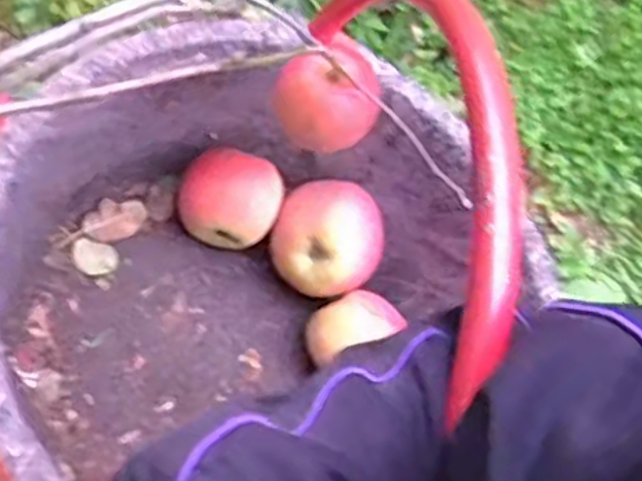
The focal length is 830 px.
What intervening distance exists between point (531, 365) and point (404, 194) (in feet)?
1.273

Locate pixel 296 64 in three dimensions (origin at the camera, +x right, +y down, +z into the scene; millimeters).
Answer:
(-15, -106, 488)

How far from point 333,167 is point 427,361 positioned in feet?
1.187

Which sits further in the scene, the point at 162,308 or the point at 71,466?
the point at 162,308

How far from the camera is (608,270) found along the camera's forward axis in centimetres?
149.7

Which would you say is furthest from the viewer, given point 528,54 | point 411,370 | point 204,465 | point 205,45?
point 528,54

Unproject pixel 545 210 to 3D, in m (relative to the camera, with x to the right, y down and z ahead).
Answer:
(0.394, -0.056, 1.480)

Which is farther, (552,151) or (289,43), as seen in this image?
(552,151)

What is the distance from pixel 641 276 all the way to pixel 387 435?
130.1 cm

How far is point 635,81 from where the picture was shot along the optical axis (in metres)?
1.482

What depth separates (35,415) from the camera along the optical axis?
58.5 centimetres

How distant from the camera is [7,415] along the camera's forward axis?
1.342ft

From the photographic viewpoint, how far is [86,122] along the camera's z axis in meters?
0.532

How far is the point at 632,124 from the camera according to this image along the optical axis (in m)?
1.453

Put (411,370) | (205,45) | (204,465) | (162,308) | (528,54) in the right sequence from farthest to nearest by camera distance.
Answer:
(528,54) → (162,308) → (205,45) → (411,370) → (204,465)

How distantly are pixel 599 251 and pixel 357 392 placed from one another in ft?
4.171

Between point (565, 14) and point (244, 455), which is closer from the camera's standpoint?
point (244, 455)

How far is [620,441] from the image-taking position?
0.894ft

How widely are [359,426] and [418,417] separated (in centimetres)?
3.1

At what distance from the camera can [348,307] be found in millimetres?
651

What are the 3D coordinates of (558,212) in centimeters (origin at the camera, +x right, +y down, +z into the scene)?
(41.7, -5.1, 148.7)

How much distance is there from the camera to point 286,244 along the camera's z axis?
66.6cm

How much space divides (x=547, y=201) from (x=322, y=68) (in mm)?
1071
